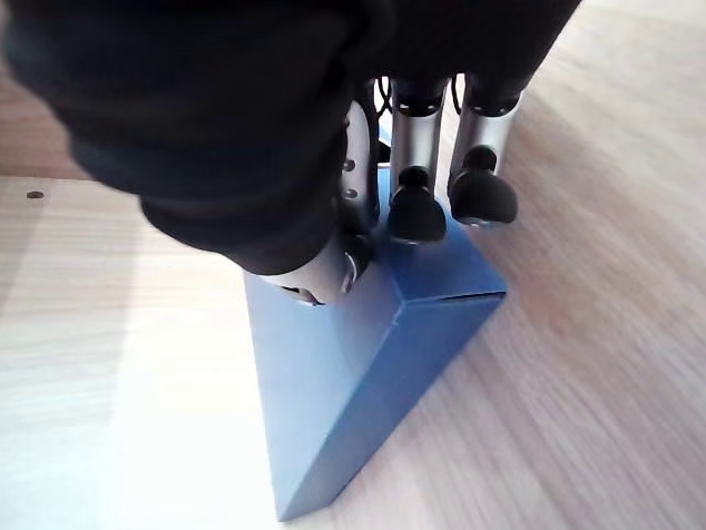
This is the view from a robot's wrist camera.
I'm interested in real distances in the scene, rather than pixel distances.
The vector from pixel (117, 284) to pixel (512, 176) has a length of 345 millimeters.
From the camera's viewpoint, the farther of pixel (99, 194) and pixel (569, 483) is pixel (99, 194).
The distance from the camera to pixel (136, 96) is 46 millimeters.
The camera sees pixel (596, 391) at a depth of 106 millimeters.
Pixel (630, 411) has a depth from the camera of 98 millimeters.
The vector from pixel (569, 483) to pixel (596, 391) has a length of 30 millimeters.
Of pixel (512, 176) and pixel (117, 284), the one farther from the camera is pixel (117, 284).
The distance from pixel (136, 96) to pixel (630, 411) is 132 millimeters.
